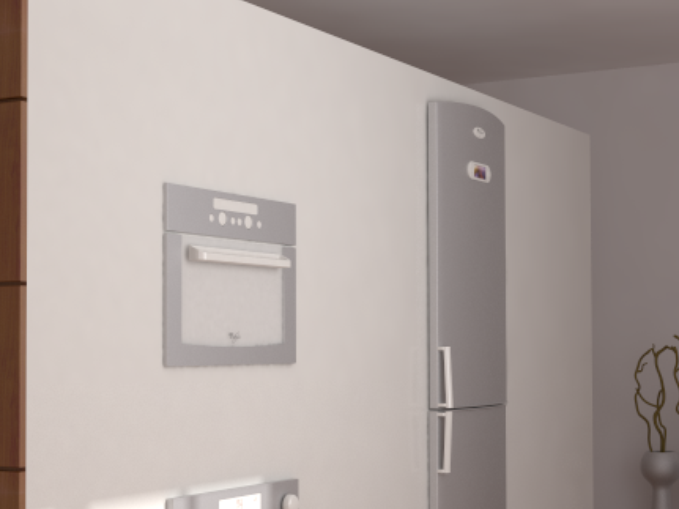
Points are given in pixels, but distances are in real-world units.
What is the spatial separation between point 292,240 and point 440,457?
1.14 m

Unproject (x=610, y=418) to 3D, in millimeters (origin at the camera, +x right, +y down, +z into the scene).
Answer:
(1403, 849, 7207)

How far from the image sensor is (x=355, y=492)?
4.27 m

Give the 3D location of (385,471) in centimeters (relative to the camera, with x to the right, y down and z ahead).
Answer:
(15, 69, 444)

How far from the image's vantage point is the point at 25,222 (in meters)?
3.03

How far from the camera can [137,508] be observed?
333 cm

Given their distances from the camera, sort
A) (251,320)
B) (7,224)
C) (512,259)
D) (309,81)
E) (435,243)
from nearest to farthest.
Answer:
(7,224) → (251,320) → (309,81) → (435,243) → (512,259)

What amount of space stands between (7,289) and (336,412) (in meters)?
1.41

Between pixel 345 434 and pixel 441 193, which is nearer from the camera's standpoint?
pixel 345 434

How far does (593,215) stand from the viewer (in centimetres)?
732

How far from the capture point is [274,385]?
389cm

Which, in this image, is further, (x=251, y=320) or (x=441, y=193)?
(x=441, y=193)

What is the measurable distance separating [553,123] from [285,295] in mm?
2294

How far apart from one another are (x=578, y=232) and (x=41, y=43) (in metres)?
3.46

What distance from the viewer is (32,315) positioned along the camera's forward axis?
3.04 meters

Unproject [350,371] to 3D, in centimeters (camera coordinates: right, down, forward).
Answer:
(3, 36, 427)

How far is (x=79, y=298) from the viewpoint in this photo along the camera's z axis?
318 centimetres

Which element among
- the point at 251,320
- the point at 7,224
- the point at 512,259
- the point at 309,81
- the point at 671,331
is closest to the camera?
the point at 7,224

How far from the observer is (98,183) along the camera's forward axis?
10.7 ft

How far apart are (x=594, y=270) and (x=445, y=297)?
8.89 ft

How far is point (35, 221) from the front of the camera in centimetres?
306

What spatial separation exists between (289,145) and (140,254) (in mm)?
768

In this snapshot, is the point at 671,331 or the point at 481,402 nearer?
the point at 481,402
